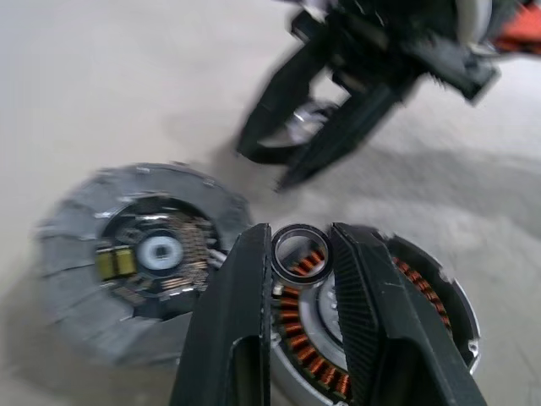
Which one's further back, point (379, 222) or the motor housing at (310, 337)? That would be point (379, 222).
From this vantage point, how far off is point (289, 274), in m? About 0.099 m from the camera.
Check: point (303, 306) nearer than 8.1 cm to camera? No.
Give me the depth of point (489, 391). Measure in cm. Approximately 13.7 cm.
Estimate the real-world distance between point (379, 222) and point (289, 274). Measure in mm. I'd say 122 mm.
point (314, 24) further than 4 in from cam Yes.
